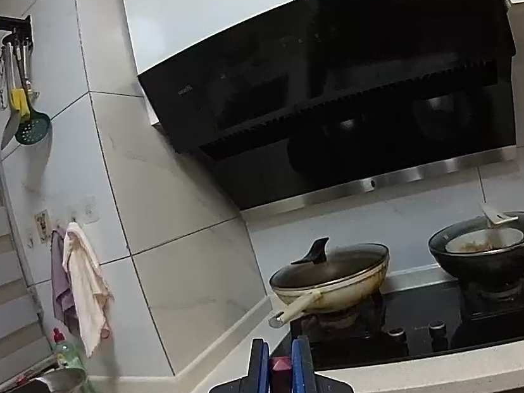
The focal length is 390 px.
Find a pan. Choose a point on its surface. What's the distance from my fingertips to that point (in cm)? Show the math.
Where the fingertips would meet: pixel (285, 362), depth ≈ 12.9 cm
Pan: pixel (336, 278), depth ≈ 91.4 cm
Ahead = object depth - fingertip depth = 91.4 - 12.9 = 78.5 cm
Right of the fingertips ≈ 12.8 cm
Down from the fingertips ≈ 2.0 cm
Total distance = √(ahead² + right² + down²) = √(78.5² + 12.8² + 2.0²) = 79.6 cm
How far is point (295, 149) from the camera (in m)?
1.084
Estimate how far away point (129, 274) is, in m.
0.845
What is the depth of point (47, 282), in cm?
98.0
